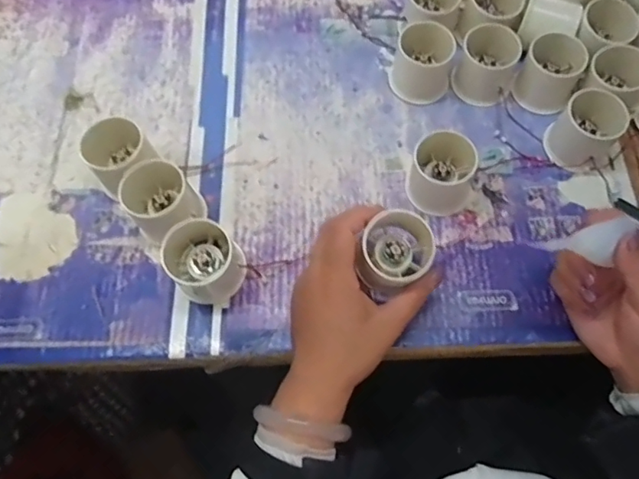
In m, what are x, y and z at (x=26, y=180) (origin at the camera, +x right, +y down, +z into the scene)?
(-0.256, -0.052, 0.478)

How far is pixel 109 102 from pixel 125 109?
16mm

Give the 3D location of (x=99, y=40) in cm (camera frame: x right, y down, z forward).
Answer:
(-21.5, -19.6, 53.0)

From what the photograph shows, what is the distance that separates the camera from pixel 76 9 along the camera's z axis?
554 millimetres

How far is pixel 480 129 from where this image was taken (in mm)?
475

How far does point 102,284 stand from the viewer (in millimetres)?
437

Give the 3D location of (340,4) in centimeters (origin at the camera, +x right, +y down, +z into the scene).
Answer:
(2.2, -24.1, 53.1)

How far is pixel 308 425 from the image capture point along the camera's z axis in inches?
13.85

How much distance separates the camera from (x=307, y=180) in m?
0.463

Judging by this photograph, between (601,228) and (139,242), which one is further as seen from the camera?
(139,242)

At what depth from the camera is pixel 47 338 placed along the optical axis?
0.419 meters

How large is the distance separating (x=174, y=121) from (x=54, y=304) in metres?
0.189

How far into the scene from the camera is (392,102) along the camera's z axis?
489 mm

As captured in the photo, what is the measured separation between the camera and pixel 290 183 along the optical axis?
463 millimetres

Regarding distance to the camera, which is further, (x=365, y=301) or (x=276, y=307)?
(x=276, y=307)

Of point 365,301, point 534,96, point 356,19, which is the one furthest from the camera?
point 356,19

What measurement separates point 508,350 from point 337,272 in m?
0.161

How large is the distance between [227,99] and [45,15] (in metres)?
0.222

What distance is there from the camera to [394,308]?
0.367m

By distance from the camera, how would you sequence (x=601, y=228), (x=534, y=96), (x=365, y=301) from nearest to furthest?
(x=601, y=228), (x=365, y=301), (x=534, y=96)

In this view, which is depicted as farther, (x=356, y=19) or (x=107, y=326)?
(x=356, y=19)

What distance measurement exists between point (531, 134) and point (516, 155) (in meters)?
0.031

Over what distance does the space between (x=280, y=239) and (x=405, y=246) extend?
112 millimetres
